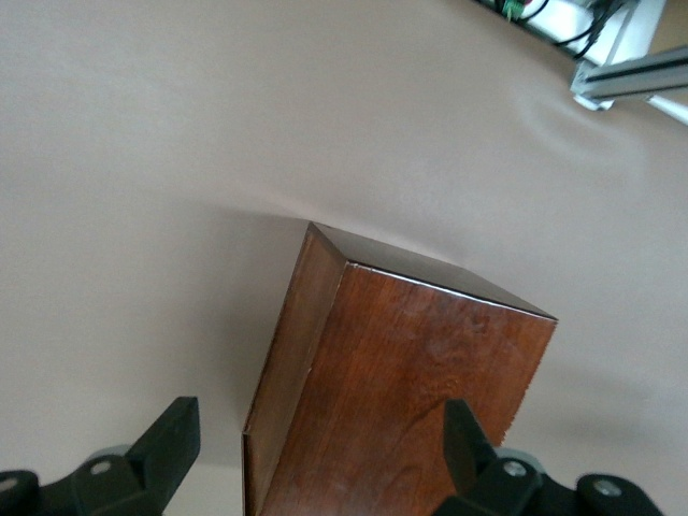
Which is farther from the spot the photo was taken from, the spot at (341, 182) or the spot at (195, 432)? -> the spot at (341, 182)
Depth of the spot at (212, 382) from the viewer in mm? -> ~608 mm
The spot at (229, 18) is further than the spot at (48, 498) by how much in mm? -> ~397 mm
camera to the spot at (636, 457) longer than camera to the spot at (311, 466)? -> yes
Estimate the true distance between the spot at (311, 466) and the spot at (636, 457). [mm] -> ~818 mm
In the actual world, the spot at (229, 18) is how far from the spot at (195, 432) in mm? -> ~504 mm
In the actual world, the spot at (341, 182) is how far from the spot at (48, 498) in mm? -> ~512 mm
